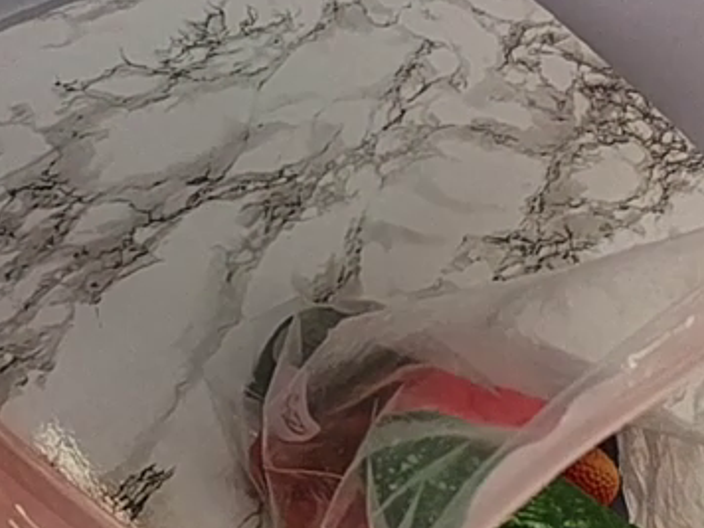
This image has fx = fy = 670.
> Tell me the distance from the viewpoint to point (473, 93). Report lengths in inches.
20.6 in from the camera.
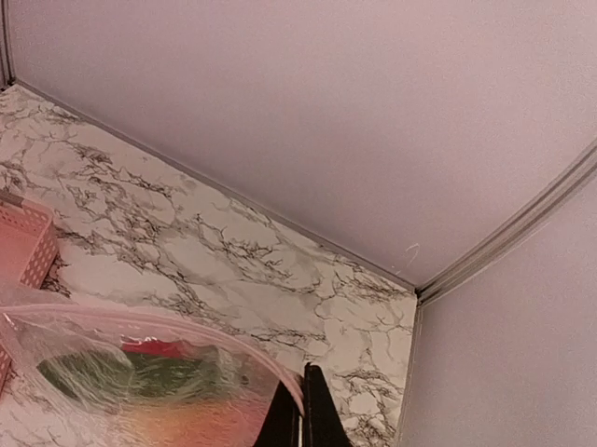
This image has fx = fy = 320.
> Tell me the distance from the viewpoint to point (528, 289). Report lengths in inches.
15.4 in from the camera.
